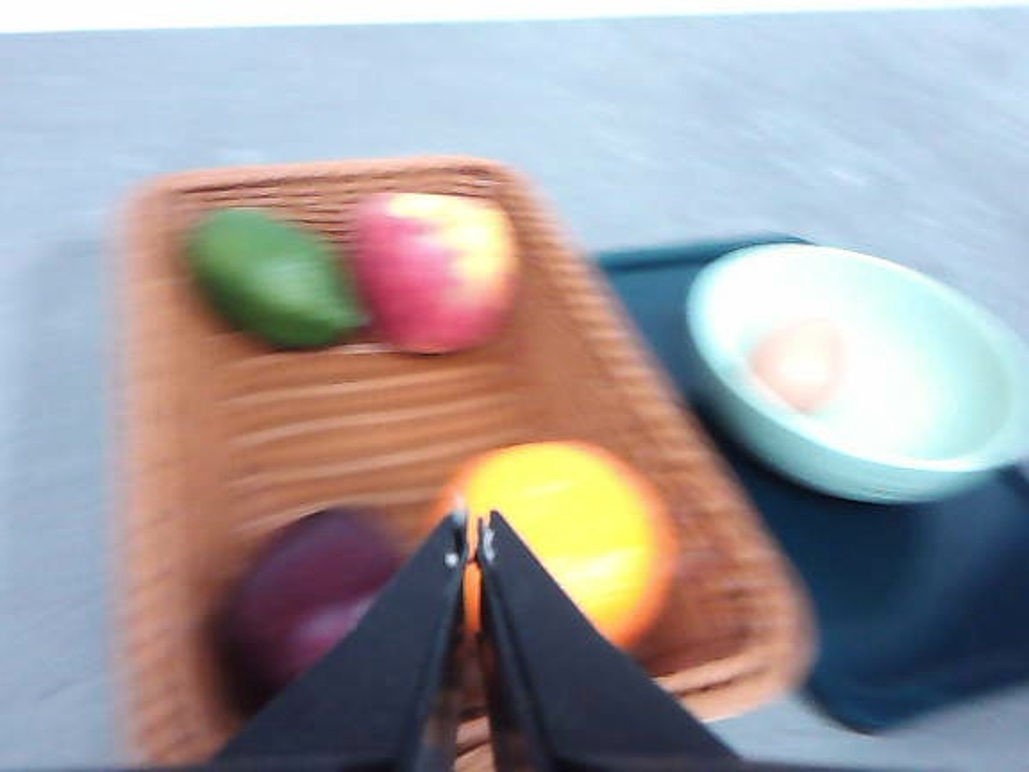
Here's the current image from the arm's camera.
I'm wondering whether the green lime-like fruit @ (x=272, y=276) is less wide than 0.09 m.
Yep.
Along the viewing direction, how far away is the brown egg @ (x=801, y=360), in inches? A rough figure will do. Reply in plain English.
In camera coordinates, the brown egg @ (x=801, y=360) has a depth of 15 in.
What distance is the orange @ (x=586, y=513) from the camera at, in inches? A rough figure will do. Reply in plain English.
From where the picture was taken, the orange @ (x=586, y=513) is about 10 in away.
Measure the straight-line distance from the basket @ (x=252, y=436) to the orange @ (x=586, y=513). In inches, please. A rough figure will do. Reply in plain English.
The straight-line distance between the basket @ (x=252, y=436) and the orange @ (x=586, y=513) is 6 in.
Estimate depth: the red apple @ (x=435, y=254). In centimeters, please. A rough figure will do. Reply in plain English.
Relative to the camera, the red apple @ (x=435, y=254) sits at a depth of 34 cm.
